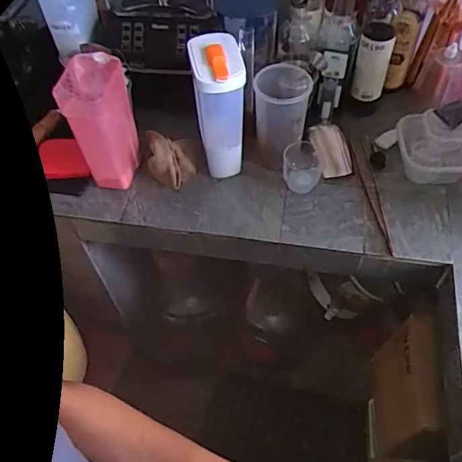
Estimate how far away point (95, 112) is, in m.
0.81
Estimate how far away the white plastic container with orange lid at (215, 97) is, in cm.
86.1
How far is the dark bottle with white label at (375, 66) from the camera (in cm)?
95.1
